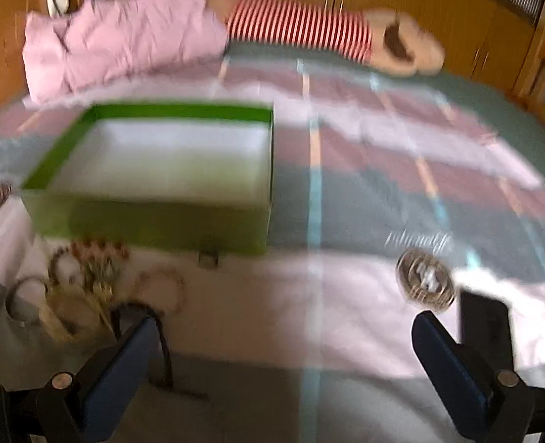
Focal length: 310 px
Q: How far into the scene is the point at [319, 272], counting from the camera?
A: 0.302 m
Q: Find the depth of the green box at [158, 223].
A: 0.272 m
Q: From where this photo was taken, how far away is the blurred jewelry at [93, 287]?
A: 0.254 m
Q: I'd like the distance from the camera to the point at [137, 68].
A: 0.605 m
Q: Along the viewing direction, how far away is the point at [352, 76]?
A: 0.741 m
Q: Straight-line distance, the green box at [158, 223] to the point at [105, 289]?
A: 0.083 m
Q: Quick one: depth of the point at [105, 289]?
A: 0.253 m
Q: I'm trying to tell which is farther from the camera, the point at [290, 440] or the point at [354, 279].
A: The point at [354, 279]
